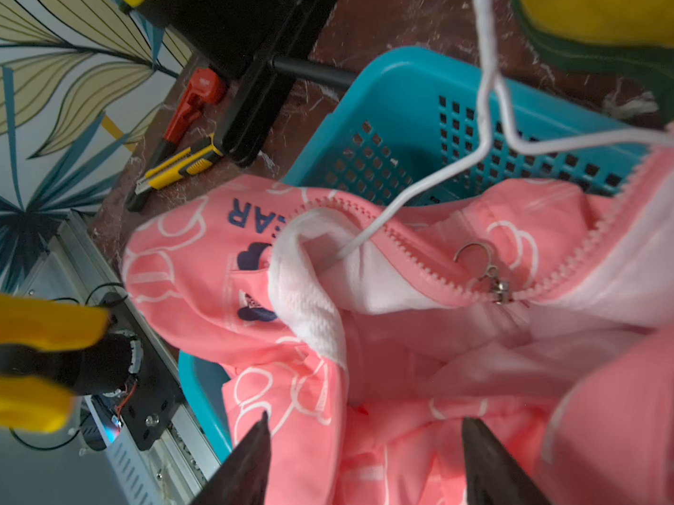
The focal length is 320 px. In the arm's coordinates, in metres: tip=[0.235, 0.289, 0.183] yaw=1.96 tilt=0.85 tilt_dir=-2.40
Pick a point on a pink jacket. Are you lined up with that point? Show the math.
Pink jacket: pixel (460, 367)
Spot straight below the gripper: (405, 415)
Offset right in the picture ≈ 0.020 m
Offset up in the picture ≈ 0.018 m
Picture right, in the arm's axes = (cos(yaw), sin(yaw)) = (cos(1.96), sin(1.96)) = (-0.379, 0.925)
Picture up, in the arm's axes = (-sin(yaw), cos(yaw)) = (-0.925, -0.379)
Move = offset right × picture right + offset up × picture up = 0.020 × (-0.379, 0.925) + 0.018 × (-0.925, -0.379) = (-0.024, 0.012) m
Target = tip + move = (0.235, 0.289) + (-0.024, 0.012) = (0.211, 0.301) m
Distance to move = √((-0.024)² + 0.012²) = 0.027 m
Lined up (within 0.02 m)? 0.027 ≥ 0.02, so no
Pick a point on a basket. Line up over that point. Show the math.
Basket: pixel (399, 96)
Spot straight below the gripper: (405, 415)
Offset right in the picture ≈ -0.007 m
Offset up in the picture ≈ 0.187 m
Picture right, in the arm's axes = (cos(yaw), sin(yaw)) = (cos(1.96), sin(1.96)) = (-0.379, 0.925)
Picture up, in the arm's axes = (-sin(yaw), cos(yaw)) = (-0.925, -0.379)
Move = offset right × picture right + offset up × picture up = -0.007 × (-0.379, 0.925) + 0.187 × (-0.925, -0.379) = (-0.170, -0.077) m
Target = tip + move = (0.235, 0.289) + (-0.170, -0.077) = (0.065, 0.212) m
Distance to move = √((-0.170)² + (-0.077)²) = 0.187 m
Lined up already (within 0.02 m)? 0.187 ≥ 0.02, so no
